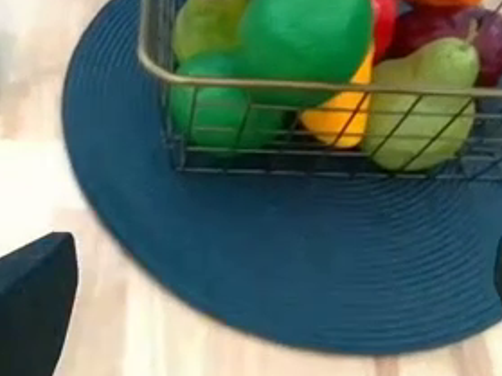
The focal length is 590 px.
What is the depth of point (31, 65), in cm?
42.4
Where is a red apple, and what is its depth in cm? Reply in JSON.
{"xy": [429, 24], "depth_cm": 40.7}
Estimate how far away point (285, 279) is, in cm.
34.8
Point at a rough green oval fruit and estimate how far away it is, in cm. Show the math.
Pixel: (308, 17)
Edges: (245, 12), (371, 18)
Size in the image = √((371 - 245)² + (18 - 12)²) = 126 px
Real size ≈ 6.3 cm
Depth = focal length × real size / size in the image = 590 × 6.3 / 126 = 29.5 cm
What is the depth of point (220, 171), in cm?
38.5
